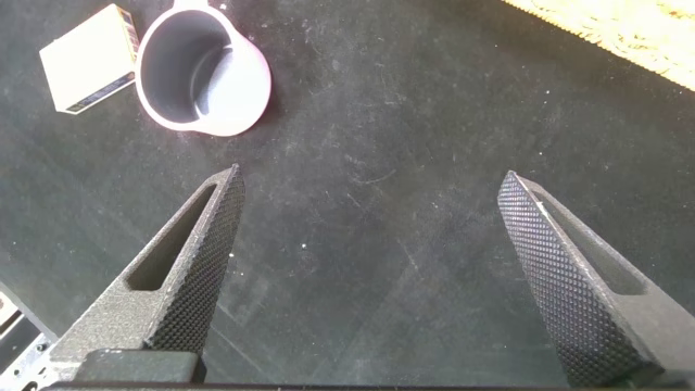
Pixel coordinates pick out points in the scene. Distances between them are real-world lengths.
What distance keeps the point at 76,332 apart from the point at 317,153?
219 mm

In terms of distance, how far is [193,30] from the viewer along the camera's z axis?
270mm

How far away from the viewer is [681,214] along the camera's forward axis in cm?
21.2

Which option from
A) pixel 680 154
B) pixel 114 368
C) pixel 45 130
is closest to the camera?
pixel 114 368

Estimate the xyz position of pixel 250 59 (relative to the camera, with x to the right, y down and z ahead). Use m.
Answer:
(-0.071, -0.105, 0.263)

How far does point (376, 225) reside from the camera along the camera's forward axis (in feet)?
0.87

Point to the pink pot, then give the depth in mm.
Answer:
(204, 75), 303 mm

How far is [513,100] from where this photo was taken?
237 mm

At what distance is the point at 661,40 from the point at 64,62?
453mm

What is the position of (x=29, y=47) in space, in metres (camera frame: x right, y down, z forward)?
(-0.321, -0.154, 0.355)

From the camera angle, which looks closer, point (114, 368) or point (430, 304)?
point (114, 368)

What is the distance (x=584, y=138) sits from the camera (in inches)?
8.88

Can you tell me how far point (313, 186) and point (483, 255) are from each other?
0.14m

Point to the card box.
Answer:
[89, 58]

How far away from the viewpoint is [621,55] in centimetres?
21.8

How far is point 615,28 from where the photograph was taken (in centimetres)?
20.0

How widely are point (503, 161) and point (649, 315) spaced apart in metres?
0.18

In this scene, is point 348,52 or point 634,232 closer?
point 634,232

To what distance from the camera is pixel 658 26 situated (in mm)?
180
